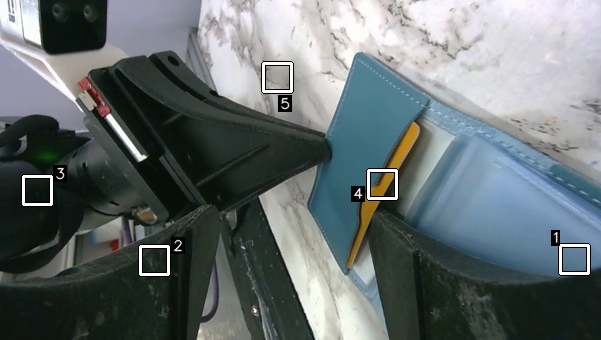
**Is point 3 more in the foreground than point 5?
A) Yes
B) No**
A

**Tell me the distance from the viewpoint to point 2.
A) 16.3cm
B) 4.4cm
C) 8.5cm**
C

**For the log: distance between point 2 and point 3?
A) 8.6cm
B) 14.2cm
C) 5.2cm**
B

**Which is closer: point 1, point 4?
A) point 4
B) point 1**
B

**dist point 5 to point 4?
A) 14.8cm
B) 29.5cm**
A

